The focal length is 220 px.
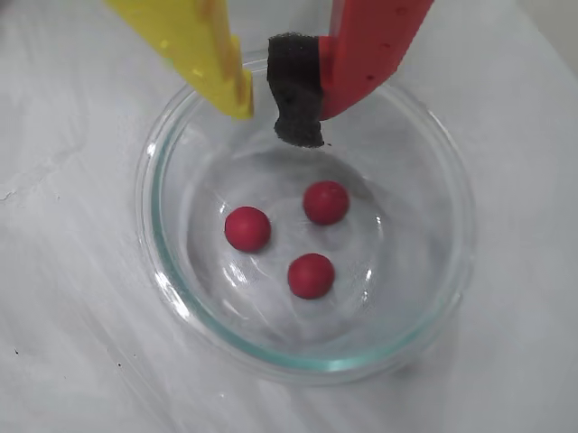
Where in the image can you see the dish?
(181, 299)

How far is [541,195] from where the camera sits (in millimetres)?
134
